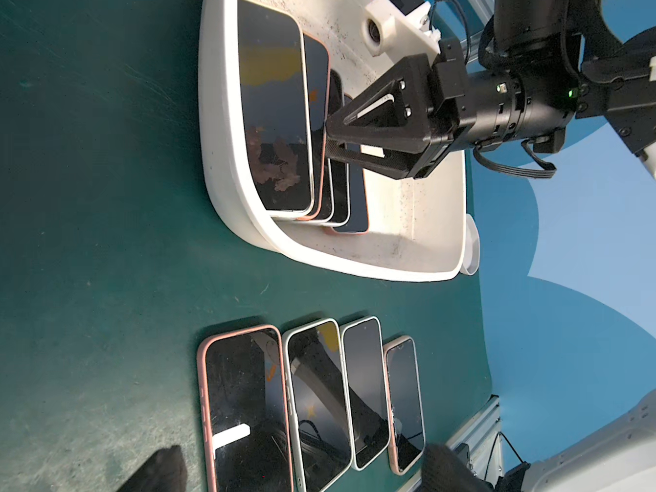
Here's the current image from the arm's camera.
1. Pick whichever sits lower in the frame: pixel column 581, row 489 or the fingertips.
pixel column 581, row 489
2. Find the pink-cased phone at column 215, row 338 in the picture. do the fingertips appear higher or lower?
lower
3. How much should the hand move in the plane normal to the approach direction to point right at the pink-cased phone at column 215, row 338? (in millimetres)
66 to the left, 66 down
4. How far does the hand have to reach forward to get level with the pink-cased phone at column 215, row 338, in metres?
0.129
